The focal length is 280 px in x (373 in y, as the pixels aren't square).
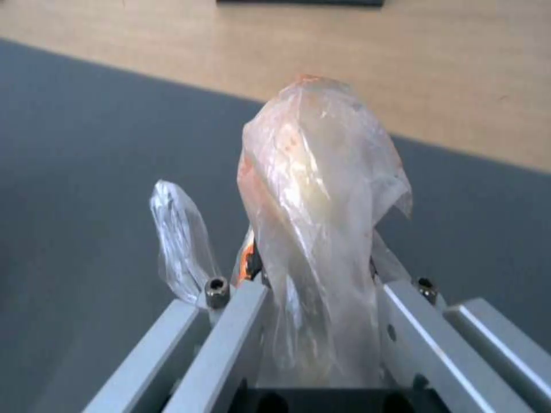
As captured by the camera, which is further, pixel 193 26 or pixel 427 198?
pixel 193 26

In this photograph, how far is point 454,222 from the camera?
0.562 feet

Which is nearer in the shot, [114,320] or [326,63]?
[114,320]

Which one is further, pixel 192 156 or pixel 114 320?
pixel 192 156

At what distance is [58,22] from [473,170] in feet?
1.535

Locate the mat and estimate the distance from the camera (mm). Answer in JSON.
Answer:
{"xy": [86, 143], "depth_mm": 238}

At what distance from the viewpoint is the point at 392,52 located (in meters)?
0.257

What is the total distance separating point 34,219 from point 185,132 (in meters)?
0.120

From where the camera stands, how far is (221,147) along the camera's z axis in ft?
0.722

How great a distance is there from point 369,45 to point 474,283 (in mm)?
186

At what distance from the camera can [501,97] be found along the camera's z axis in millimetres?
217

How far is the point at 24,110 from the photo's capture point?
269 millimetres

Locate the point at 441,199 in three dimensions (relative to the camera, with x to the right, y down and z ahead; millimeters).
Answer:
(106, -3, 180)

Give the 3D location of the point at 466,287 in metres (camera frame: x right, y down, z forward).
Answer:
(0.105, 0.034, 0.153)

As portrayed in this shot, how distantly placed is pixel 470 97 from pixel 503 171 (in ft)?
0.193

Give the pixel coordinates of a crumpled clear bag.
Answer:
(322, 218)

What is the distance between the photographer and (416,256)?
0.536 feet

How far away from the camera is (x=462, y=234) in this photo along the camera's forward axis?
16.7 cm

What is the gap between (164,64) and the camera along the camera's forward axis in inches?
11.18
